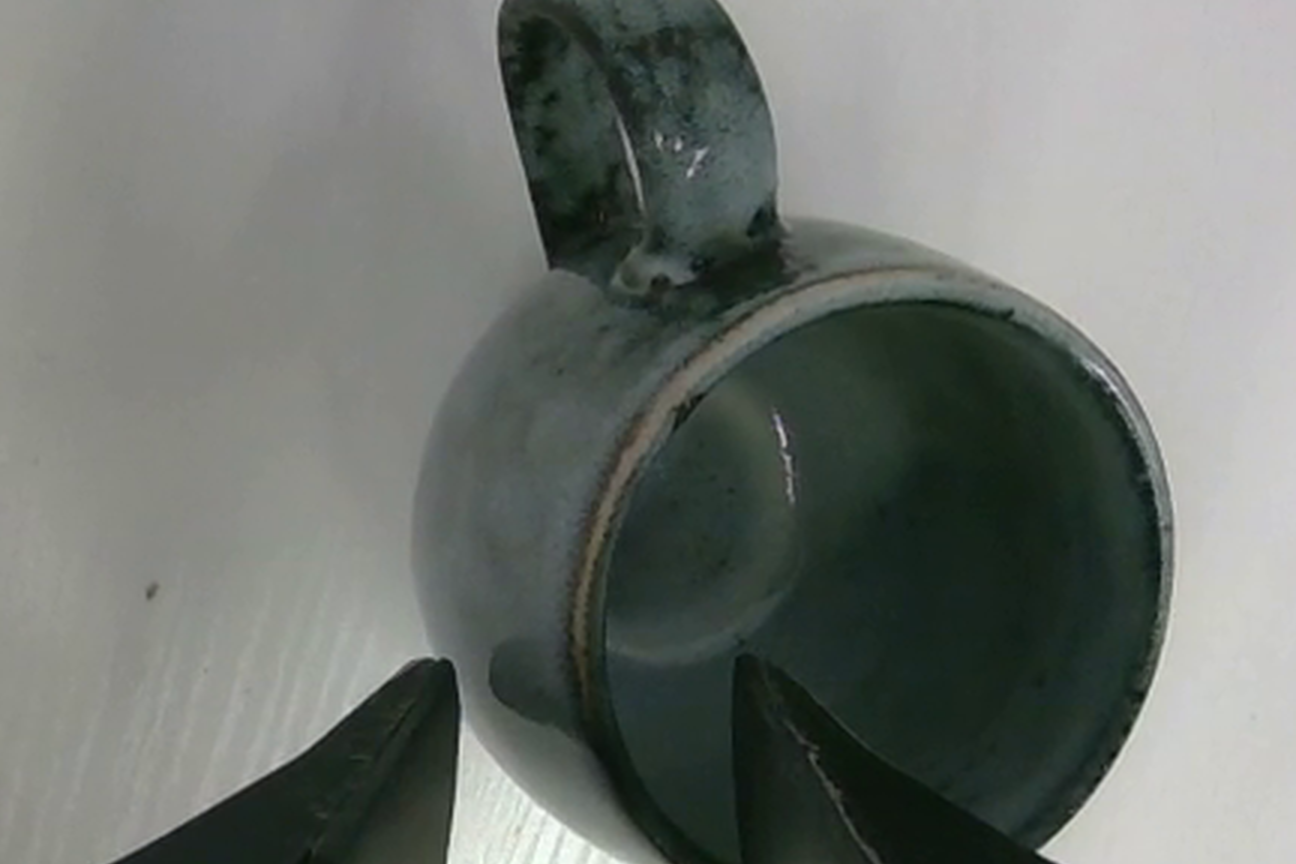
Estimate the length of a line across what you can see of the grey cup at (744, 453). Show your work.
True span ≈ 7.7 cm
Edges: (483, 739), (929, 253)
Span in the image = √((929 - 483)² + (739 - 253)²) = 660 px
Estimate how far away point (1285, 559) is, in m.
0.26
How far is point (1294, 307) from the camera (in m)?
0.25
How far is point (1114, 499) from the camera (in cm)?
14.2
